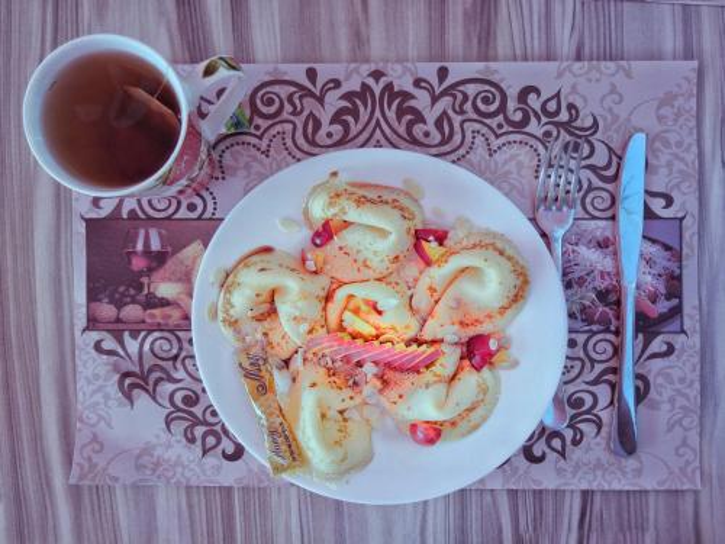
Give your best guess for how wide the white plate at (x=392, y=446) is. Maybe 23.9 centimeters.
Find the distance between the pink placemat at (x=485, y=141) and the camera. That's 67.8 centimeters.
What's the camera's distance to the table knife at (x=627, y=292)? Depth: 66.7 centimeters.
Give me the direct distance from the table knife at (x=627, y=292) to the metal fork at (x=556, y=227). Around 6.5 centimeters.
